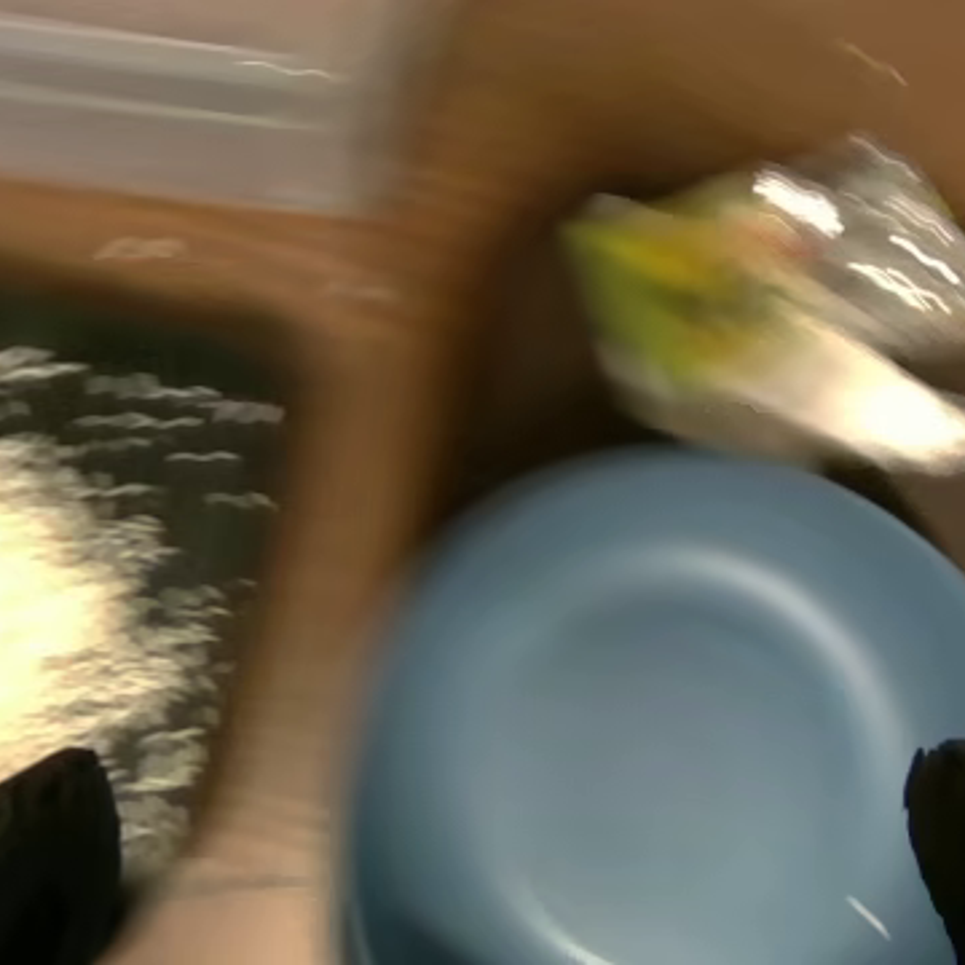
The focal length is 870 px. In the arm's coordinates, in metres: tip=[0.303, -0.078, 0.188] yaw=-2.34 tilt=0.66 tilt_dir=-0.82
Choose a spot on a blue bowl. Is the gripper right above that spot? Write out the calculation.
Blue bowl: pixel (690, 655)
Where the gripper would land: (478, 707)
Gap right in the picture ≈ 0.070 m
Gap up in the picture ≈ 0.017 m
Picture right, in the arm's axes = (cos(yaw), sin(yaw)) = (cos(-2.34), sin(-2.34)) = (-0.696, -0.718)
Picture up, in the arm's axes = (-sin(yaw), cos(yaw)) = (0.718, -0.696)
Move = gap right × picture right + gap up × picture up = 0.070 × (-0.696, -0.718) + 0.017 × (0.718, -0.696) = (-0.037, -0.062) m
Goal = tip + move = (0.303, -0.078) + (-0.037, -0.062) = (0.266, -0.140) m
Length of the move = √((-0.037)² + (-0.062)²) = 0.072 m
Lined up (within 0.02 m)? 0.072 ≥ 0.02, so no
